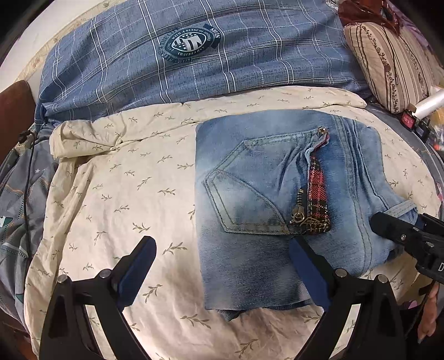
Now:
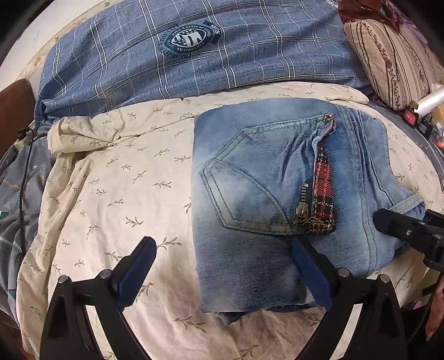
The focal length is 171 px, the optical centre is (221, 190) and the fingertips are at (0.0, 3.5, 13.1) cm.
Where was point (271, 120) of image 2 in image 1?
[270, 133]
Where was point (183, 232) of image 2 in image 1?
[188, 237]
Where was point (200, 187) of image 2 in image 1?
[203, 196]
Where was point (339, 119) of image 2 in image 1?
[333, 131]
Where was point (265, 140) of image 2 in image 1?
[263, 152]
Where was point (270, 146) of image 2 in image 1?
[268, 158]
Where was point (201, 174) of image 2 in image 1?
[204, 183]
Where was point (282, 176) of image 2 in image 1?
[279, 186]
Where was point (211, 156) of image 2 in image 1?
[213, 167]
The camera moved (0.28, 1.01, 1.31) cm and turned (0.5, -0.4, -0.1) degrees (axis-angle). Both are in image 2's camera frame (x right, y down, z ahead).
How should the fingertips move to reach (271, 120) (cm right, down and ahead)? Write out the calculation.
Match in image 1: (270, 133)
Lens distortion: too large to triangulate
Depth by eye ~ 15.5 cm
Right of the camera ~ 5.0 cm
Down from the camera ~ -7.0 cm
From the fingertips = (right, down, depth) - fingertips = (5.0, -7.0, 15.5) - (0.0, 3.5, 13.1) = (5.0, -10.5, 2.4) cm
Is that point where the fingertips would close? no
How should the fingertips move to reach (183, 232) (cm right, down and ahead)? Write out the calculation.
Match in image 1: (188, 237)
Lens distortion: small
Corrected for the turn = (188, 237) rotated by (-0.5, 0.4, 0.1) degrees = (189, 238)
Disparity in x = 189 - 183 = 6 px, too small to triangulate
Depth by eye ~ 15.8 cm
Right of the camera ~ -3.6 cm
Down from the camera ~ 4.1 cm
From the fingertips = (right, down, depth) - fingertips = (-3.6, 4.1, 15.8) - (0.0, 3.5, 13.1) = (-3.6, 0.6, 2.7) cm
Is that point where the fingertips would close? no
